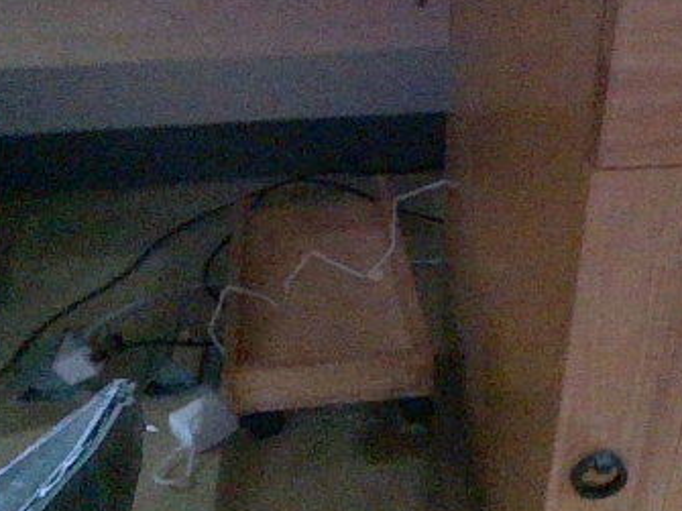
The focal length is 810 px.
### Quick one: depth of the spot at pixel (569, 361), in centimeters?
50.3

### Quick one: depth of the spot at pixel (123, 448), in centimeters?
9.7

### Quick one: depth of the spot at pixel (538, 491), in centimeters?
60.8

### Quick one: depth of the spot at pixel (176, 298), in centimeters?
145.0

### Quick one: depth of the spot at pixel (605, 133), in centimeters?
40.9

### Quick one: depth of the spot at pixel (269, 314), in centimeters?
124.3

